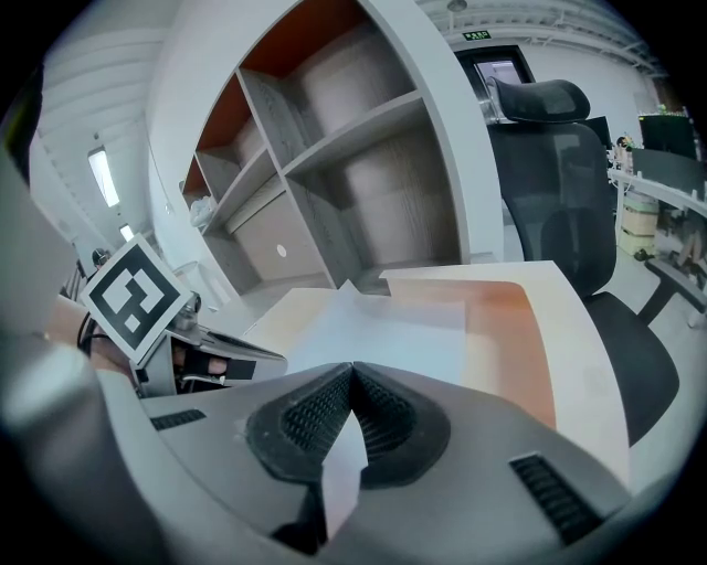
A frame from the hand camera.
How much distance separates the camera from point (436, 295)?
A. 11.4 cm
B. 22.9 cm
B
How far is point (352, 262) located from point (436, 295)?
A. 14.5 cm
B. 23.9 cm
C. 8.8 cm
B
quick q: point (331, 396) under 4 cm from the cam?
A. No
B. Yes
A
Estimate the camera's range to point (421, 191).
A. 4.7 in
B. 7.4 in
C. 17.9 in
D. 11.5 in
D
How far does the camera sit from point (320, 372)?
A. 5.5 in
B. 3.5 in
B
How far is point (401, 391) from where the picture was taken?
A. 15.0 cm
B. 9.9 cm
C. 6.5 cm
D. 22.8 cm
C
